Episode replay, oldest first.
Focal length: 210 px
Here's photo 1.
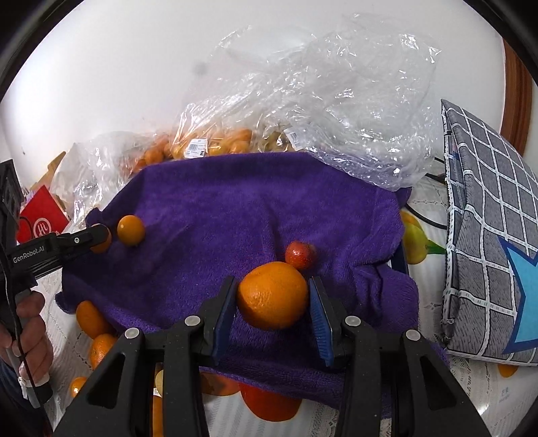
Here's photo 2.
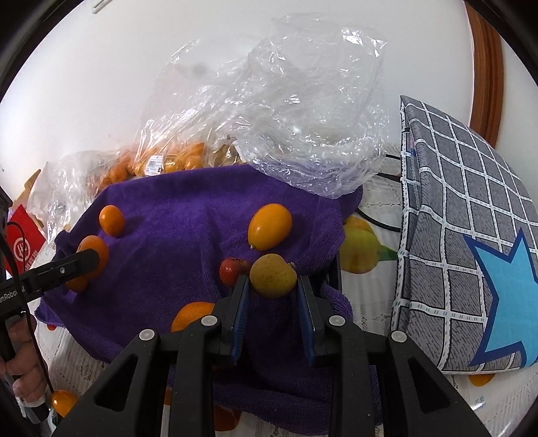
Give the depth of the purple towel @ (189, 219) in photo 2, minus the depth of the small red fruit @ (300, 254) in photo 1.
7.2 centimetres.
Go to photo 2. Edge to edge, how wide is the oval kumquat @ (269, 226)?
4.2 centimetres.
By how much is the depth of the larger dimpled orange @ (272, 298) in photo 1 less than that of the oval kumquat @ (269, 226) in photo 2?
6.6 centimetres.
